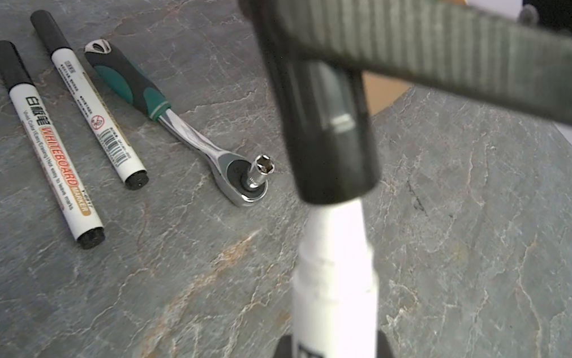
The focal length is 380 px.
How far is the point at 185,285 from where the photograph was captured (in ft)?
0.785

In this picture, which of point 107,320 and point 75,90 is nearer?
point 107,320

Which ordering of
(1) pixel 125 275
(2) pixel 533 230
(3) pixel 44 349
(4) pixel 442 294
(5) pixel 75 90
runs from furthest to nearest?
(2) pixel 533 230, (4) pixel 442 294, (5) pixel 75 90, (1) pixel 125 275, (3) pixel 44 349

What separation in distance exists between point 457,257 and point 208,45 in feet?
0.922

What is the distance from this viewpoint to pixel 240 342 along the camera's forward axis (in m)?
0.237

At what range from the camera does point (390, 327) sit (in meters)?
0.279

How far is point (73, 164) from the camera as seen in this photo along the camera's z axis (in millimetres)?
246

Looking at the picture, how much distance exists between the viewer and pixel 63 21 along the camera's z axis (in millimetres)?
288

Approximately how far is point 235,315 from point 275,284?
0.104 feet

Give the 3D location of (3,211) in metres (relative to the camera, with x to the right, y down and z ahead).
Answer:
(-0.149, 0.015, 0.221)

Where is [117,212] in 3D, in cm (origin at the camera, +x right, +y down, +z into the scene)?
(-10.0, 1.7, 24.3)

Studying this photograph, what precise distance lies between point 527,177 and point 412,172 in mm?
187

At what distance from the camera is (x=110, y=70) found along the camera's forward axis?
266 millimetres

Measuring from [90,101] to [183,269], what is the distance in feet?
0.384

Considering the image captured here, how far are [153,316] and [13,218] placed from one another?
0.089 meters

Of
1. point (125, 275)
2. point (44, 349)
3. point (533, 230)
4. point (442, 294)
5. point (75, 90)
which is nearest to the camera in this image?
point (44, 349)

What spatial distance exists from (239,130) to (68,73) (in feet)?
0.389

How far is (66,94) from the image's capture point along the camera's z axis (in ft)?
0.867

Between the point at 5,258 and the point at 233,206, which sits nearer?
the point at 5,258

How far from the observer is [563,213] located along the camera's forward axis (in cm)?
43.4

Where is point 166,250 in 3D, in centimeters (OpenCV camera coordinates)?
(-7.1, 3.9, 24.4)

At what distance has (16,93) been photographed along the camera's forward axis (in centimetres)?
24.0

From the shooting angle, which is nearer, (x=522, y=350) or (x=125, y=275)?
(x=125, y=275)
